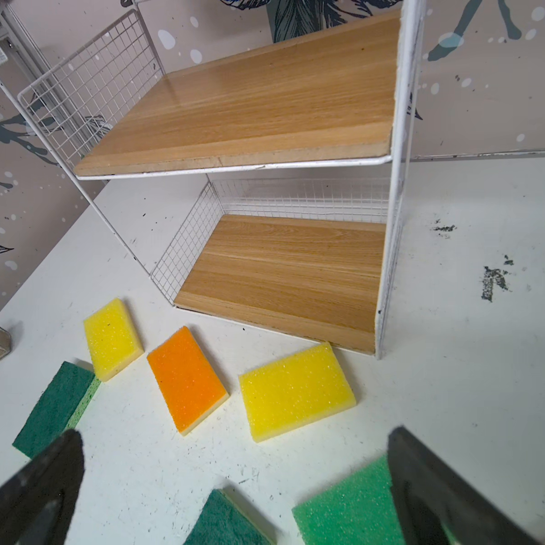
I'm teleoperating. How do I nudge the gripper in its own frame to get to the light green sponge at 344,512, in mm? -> 95 right / 207 down / 84 forward
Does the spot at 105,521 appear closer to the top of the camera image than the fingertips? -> no
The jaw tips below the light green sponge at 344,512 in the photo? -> no
